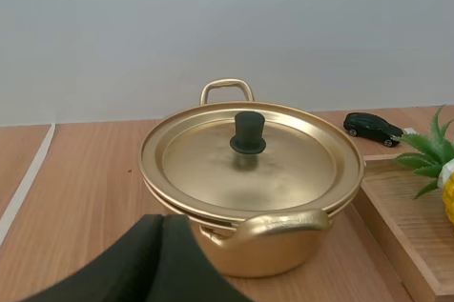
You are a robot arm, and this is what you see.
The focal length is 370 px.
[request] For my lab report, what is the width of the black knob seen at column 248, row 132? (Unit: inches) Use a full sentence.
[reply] A gripper closing on the black knob seen at column 248, row 132 needs an opening of about 0.8 inches.
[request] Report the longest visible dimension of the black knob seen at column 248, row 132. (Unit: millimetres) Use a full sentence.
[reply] The estimate for the length of the black knob seen at column 248, row 132 is 32 millimetres.
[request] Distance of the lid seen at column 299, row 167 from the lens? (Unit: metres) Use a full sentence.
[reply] The distance between the lens and the lid seen at column 299, row 167 is 0.273 metres.
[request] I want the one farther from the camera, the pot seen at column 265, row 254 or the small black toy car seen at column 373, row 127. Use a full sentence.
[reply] Depth comparison of the pot seen at column 265, row 254 and the small black toy car seen at column 373, row 127: the farther is the small black toy car.
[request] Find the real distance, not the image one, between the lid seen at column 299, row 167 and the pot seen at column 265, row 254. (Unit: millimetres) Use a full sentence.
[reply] The actual distance between the lid seen at column 299, row 167 and the pot seen at column 265, row 254 is close to 69 millimetres.
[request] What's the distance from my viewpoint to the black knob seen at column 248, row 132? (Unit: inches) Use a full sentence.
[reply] Relative to the camera, the black knob seen at column 248, row 132 sits at a depth of 10.9 inches.
